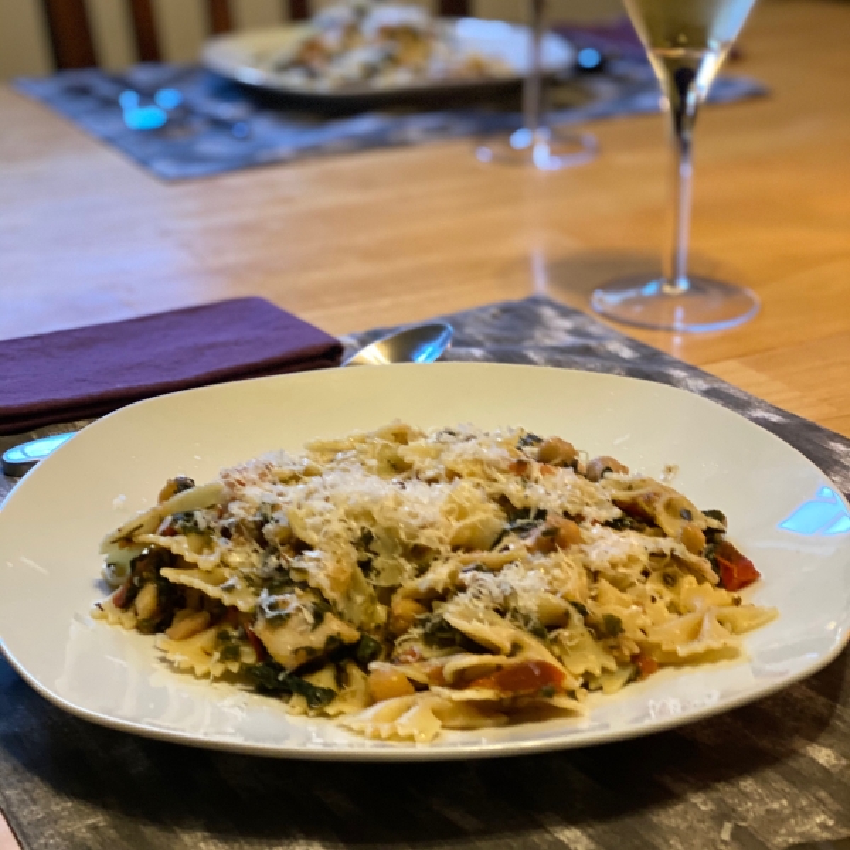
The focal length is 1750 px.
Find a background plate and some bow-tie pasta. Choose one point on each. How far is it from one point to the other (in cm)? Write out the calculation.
Background plate: at (465, 33), depth ≈ 127.9 cm
Bow-tie pasta: at (429, 581), depth ≈ 54.4 cm
Gap across the image ≈ 33.6 cm
Depth gap = 127.9 - 54.4 = 73.5 cm
Straight-line distance = √(gap across the image² + depth gap²) = √(33.6² + 73.5²) = 80.8 cm
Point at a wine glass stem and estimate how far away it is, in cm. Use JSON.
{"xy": [680, 183], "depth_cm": 79.6}
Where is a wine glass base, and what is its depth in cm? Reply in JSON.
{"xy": [676, 305], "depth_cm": 79.7}
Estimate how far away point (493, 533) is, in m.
0.56
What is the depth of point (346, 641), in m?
0.53
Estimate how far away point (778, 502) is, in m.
0.58
